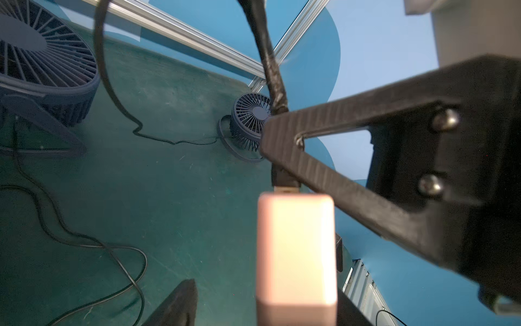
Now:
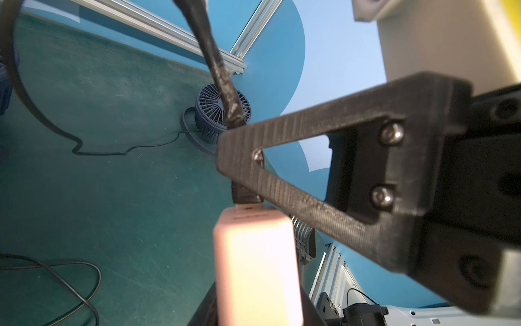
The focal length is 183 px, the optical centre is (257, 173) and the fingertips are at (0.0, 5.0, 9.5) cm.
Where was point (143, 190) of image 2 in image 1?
[183, 189]
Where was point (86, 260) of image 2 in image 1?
[137, 247]
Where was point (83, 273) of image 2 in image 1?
[134, 257]
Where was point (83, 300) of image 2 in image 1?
[132, 281]
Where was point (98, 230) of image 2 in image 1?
[146, 221]
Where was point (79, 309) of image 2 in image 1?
[129, 289]
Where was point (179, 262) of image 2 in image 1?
[211, 258]
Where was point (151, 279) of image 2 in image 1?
[186, 271]
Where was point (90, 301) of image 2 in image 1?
[138, 284]
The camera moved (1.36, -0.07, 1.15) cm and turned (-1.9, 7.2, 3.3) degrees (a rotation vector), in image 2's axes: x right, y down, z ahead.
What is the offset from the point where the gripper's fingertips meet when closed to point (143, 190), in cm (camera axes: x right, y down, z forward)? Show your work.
In image 1: (183, 189)
Lens distortion: small
Without the rotation = (183, 189) rotated by (1.9, -7.2, -3.3) degrees = (156, 189)
Disparity in x = 156 - 143 = 13 px
Pixels from centre = 156 - 257 = -101 px
Depth = (focal length × move right - pixels from centre × move ahead) / disparity = (183 × 1.36 - (-101) × 1.15) / 13 = (248.88 - (-116.15)) / 13 = 365.03 / 13 = 28.1 cm
Right of the camera ≈ -17.5 cm
Down from the camera ≈ 2.4 cm
Offset = (right, down, depth) - fingertips = (-17.5, 2.4, 28.1) - (0.0, 5.0, 9.5) = (-17.5, -2.6, 18.6) cm
Between the fingers? no
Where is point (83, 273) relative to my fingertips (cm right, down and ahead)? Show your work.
In image 1: (134, 257)
Lens distortion: small
Without the rotation = (134, 257) rotated by (1.9, -7.2, -3.3) degrees = (105, 266)
Disparity in x = 105 - 83 = 22 px
Pixels from centre = 105 - 257 = -152 px
Depth = (focal length × move right - pixels from centre × move ahead) / disparity = (183 × 1.36 - (-152) × 1.15) / 22 = (248.88 - (-174.8)) / 22 = 423.68 / 22 = 19.3 cm
Right of the camera ≈ -18.5 cm
Down from the camera ≈ 9.8 cm
Offset = (right, down, depth) - fingertips = (-18.5, 9.8, 19.3) - (0.0, 5.0, 9.5) = (-18.5, 4.8, 9.8) cm
Between the fingers? no
